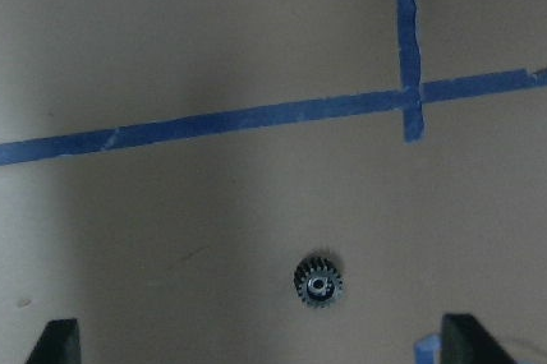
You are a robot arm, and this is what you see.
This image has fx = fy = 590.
Q1. Find the depth of the bearing gear. (in cm)
A1. 28.7cm.

Q2. I'd like to know the width of the bearing gear. (in cm)
A2. 2.3cm.

